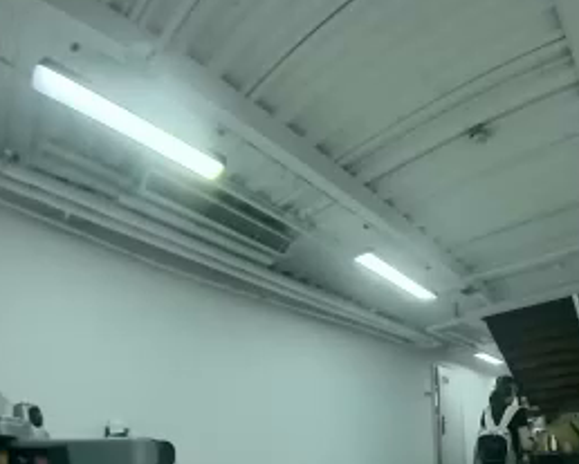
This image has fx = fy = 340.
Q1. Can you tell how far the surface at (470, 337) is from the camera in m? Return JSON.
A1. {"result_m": 4.58}

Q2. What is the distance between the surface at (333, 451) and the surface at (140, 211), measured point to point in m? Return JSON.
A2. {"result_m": 3.07}

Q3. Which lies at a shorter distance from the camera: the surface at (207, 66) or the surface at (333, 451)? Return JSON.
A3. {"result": "surface at (207, 66)"}

